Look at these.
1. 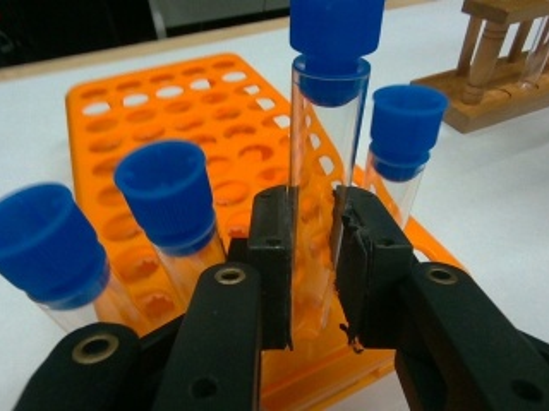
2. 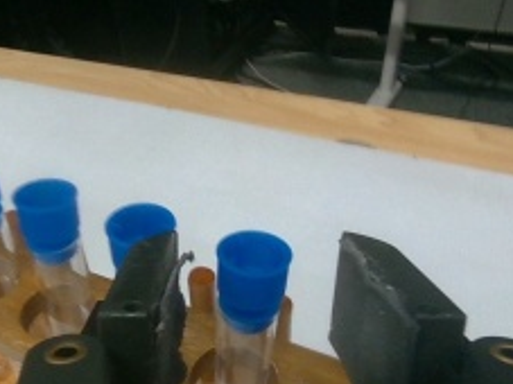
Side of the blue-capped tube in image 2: left.
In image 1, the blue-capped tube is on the right.
